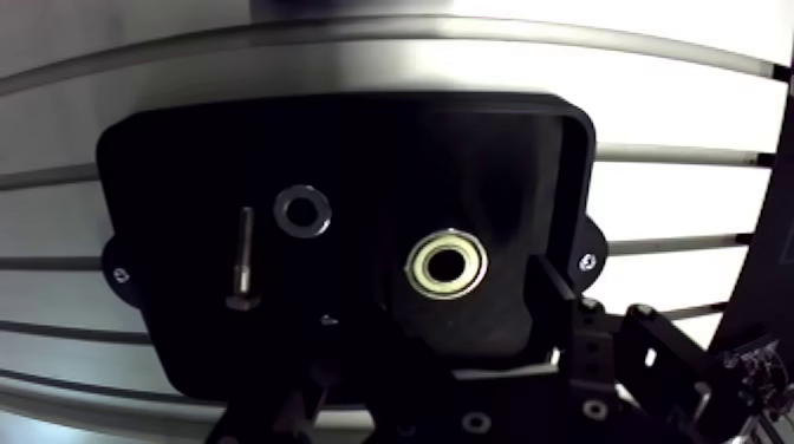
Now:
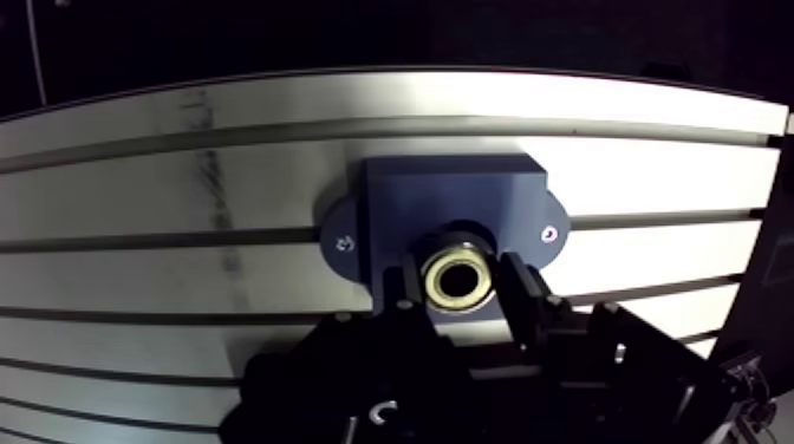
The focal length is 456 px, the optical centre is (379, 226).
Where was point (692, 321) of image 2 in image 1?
[739, 125]
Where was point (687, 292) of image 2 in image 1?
[723, 69]
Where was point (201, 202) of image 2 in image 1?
out of view
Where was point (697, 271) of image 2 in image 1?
[731, 37]
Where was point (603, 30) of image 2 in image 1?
out of view
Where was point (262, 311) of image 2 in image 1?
[138, 38]
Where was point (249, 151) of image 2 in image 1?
out of view
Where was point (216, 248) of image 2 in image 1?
out of view
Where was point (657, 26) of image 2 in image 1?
out of view
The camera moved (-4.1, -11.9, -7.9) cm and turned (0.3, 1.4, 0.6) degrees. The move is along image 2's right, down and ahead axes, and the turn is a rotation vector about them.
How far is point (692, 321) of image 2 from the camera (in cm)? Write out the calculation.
Match in image 1: (739, 125)
Lens distortion: too large to triangulate
Depth by eye ≈ 25.7 cm
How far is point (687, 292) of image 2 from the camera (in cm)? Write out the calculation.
Match in image 1: (723, 69)
Lens distortion: too large to triangulate
Depth by eye ≈ 24.5 cm
